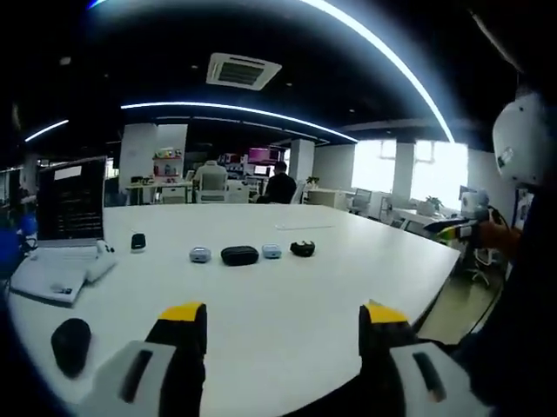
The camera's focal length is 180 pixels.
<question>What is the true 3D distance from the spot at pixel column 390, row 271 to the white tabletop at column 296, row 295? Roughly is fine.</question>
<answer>282 millimetres</answer>
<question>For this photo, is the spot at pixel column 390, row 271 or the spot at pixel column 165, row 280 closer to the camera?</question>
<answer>The spot at pixel column 165, row 280</answer>
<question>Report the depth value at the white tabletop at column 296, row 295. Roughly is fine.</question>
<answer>316 millimetres</answer>
